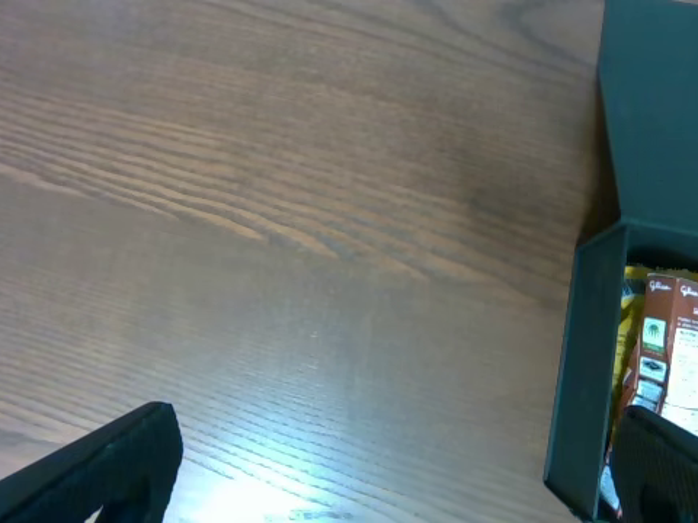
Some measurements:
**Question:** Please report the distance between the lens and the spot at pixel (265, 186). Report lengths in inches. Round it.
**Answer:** 16 in

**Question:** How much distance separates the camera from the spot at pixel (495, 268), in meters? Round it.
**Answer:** 0.37 m

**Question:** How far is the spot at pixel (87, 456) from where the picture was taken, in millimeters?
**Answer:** 74 mm

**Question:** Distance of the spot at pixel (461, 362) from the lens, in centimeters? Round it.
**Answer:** 36 cm

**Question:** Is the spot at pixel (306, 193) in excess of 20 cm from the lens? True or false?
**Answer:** True

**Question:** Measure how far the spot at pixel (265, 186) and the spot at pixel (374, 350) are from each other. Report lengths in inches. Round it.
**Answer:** 6 in

